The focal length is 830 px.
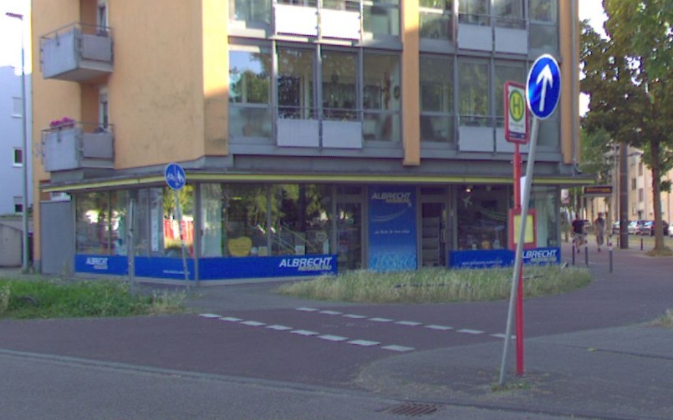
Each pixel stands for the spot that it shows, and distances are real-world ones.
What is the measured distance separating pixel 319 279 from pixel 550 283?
20.7ft

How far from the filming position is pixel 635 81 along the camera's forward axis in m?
30.1

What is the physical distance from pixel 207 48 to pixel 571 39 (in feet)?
34.4

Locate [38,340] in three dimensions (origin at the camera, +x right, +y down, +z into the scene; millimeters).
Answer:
(-4325, 1857, 12801)

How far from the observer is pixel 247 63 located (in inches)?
870

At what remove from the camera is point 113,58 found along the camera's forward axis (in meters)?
25.0

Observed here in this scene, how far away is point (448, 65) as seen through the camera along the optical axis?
23.9 meters

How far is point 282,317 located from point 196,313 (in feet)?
6.17

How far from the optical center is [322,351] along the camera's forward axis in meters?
11.2

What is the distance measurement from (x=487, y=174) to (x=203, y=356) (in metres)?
13.7

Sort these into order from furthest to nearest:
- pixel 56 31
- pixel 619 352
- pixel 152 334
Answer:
1. pixel 56 31
2. pixel 152 334
3. pixel 619 352

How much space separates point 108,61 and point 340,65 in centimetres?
700

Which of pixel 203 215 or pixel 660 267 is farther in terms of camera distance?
pixel 660 267

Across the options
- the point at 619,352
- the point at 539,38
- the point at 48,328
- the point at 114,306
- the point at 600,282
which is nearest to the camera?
the point at 619,352

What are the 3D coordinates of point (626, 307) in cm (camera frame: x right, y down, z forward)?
(530, 174, 1476)

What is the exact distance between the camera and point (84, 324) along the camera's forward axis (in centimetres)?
1470

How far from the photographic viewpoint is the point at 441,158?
22235 millimetres

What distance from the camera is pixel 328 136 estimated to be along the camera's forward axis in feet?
69.5

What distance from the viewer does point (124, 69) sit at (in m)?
24.5

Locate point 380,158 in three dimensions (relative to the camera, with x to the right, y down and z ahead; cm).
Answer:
(118, -132, 2177)

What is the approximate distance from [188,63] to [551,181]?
10.3 m

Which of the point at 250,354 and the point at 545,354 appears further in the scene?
the point at 250,354

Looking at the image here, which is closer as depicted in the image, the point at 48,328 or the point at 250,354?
the point at 250,354
